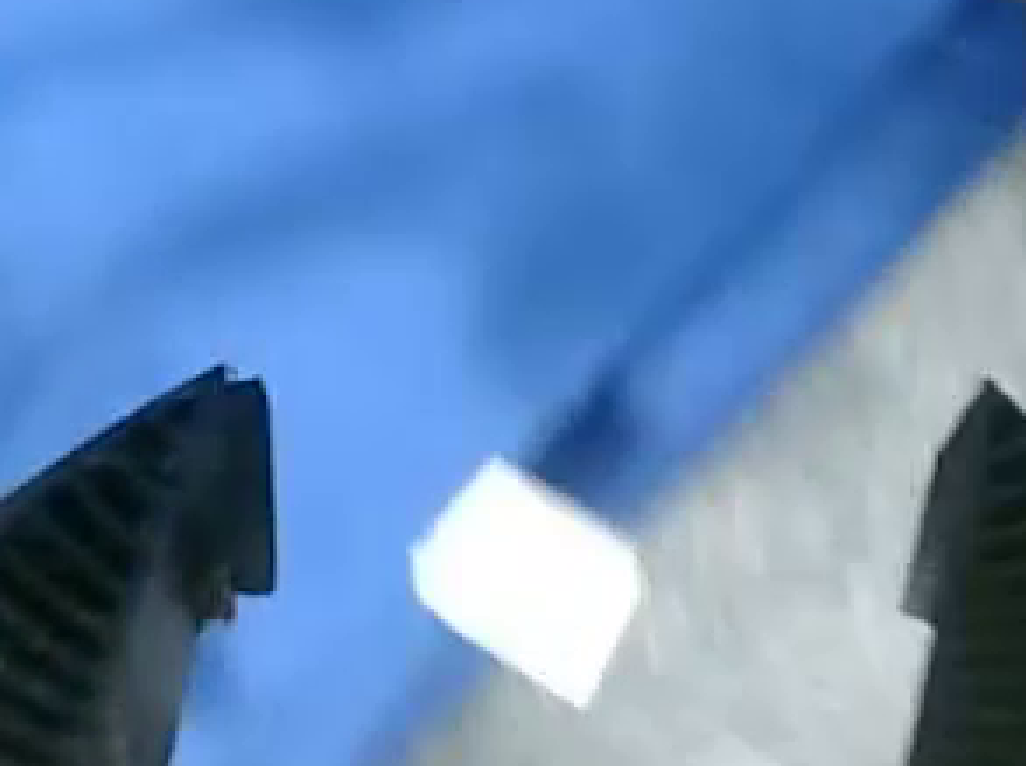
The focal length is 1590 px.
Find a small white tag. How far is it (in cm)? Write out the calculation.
Position in the image: (520, 568)
Opposite edges: (487, 647), (576, 509)
Size in the image = √((576 - 487)² + (647 - 509)²) = 164 px
Real size ≈ 1.6 cm
Distance = focal length · real size / size in the image = 1590 · 1.6 / 164 = 15.5 cm
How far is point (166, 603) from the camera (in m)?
0.11
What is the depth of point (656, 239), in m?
0.14
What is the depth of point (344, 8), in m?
0.15
